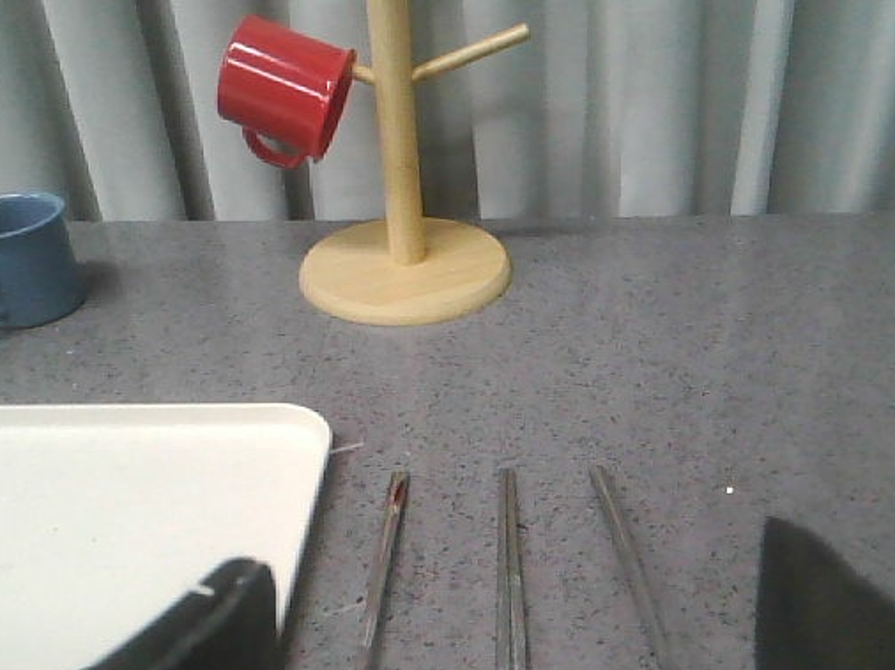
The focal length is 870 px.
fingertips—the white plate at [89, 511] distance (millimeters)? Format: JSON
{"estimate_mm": 364}
